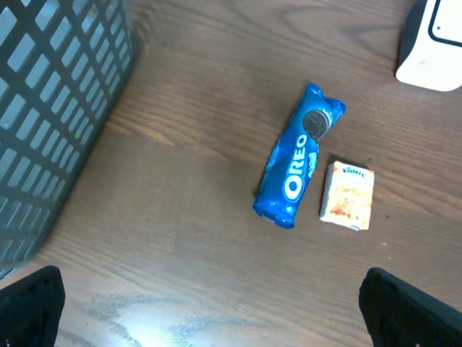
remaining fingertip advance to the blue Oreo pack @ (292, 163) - 28 centimeters
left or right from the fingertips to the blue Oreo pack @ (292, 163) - right
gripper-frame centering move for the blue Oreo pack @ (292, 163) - right: 10 centimeters; down: 9 centimeters
